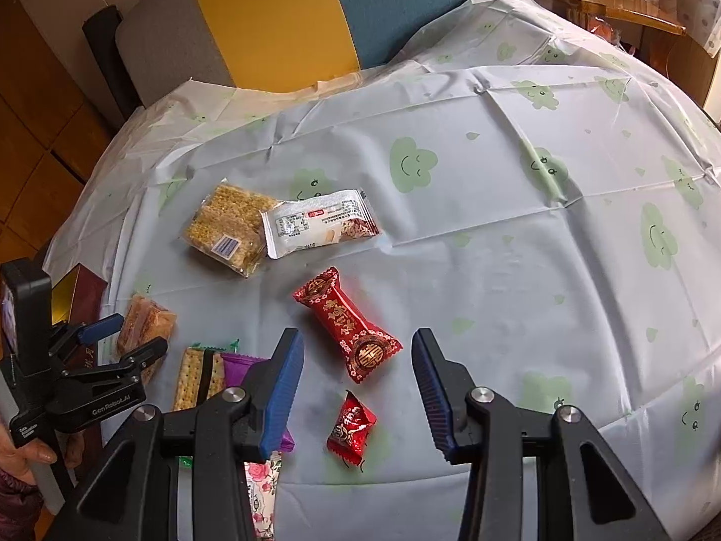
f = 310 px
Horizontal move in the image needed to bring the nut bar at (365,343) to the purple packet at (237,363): left.
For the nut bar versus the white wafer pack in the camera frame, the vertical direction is down.
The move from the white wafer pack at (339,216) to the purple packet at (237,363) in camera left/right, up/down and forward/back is 7.0 cm to the left, 10.6 cm down and 5.0 cm back.
